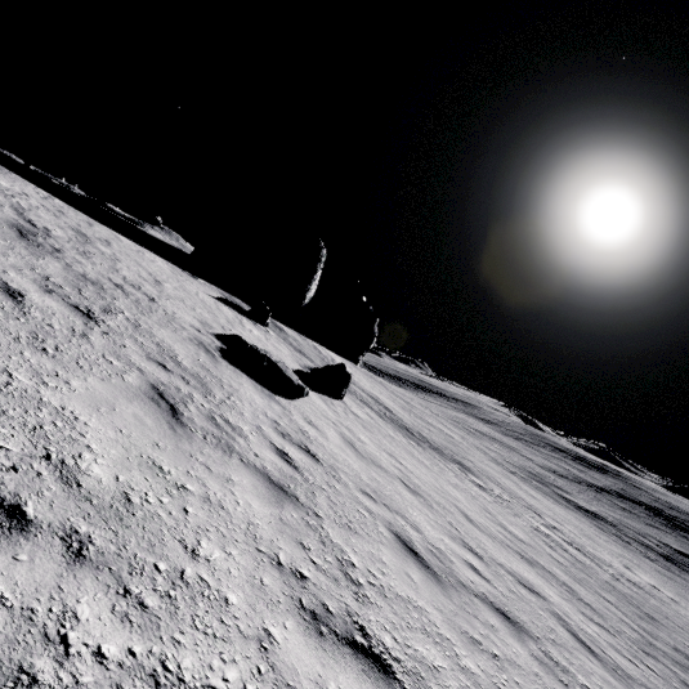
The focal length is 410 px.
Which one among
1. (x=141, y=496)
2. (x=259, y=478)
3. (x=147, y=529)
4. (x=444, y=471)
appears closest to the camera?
(x=147, y=529)

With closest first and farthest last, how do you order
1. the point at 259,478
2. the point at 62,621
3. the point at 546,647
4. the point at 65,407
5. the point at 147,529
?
the point at 62,621
the point at 147,529
the point at 65,407
the point at 259,478
the point at 546,647

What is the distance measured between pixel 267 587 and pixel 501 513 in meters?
15.1

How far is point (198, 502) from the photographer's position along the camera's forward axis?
3.63 metres

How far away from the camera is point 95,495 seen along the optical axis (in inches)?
114

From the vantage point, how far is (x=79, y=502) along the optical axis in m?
2.72

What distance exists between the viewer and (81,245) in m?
10.7

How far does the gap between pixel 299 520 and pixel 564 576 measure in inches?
446

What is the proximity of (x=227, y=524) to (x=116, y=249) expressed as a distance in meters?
12.8

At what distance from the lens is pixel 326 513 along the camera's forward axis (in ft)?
17.5

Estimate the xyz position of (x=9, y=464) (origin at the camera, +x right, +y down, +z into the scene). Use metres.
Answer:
(-2.22, 0.80, 2.65)

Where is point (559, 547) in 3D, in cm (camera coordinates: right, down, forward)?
(854, 815, 1605)

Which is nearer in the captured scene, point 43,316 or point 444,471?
point 43,316

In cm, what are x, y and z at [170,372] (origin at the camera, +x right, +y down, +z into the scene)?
(-266, 46, 624)

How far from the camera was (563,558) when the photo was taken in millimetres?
14663

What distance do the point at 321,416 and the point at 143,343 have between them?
537cm

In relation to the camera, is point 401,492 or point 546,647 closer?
point 546,647

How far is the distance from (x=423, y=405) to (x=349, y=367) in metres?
13.2

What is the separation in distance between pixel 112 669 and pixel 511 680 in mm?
4492

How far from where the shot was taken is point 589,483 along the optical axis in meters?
44.2

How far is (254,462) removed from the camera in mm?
5260

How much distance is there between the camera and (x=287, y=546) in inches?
155
